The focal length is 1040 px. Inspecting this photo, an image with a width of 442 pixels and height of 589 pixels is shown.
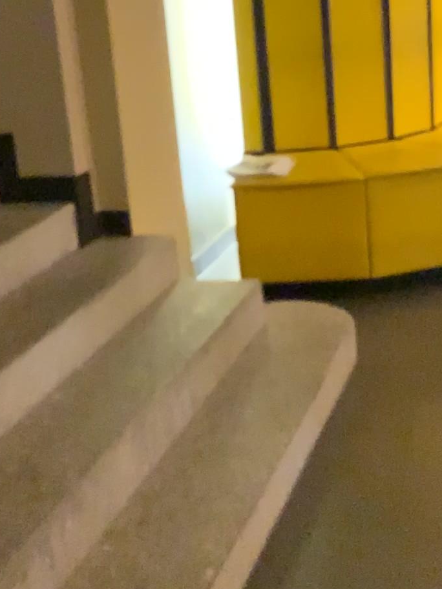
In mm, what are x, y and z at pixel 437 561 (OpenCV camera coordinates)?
(487, 601, 2462)

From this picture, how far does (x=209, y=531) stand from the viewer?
239 centimetres

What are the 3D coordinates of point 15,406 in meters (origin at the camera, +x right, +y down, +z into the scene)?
(-0.51, 0.28, 2.58)

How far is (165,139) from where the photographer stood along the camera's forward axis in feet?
12.9

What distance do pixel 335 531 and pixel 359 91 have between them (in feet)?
8.23

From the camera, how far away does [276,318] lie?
3651mm

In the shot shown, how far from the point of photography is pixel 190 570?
2.25 meters

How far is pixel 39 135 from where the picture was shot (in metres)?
3.53

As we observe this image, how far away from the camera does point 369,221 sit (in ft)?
13.7

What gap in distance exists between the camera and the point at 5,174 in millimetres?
3560

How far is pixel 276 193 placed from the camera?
413 centimetres

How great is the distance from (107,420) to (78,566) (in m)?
0.43

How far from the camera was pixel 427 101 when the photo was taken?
4774mm

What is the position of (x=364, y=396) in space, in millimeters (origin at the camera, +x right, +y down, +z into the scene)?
(449, 318, 3360)
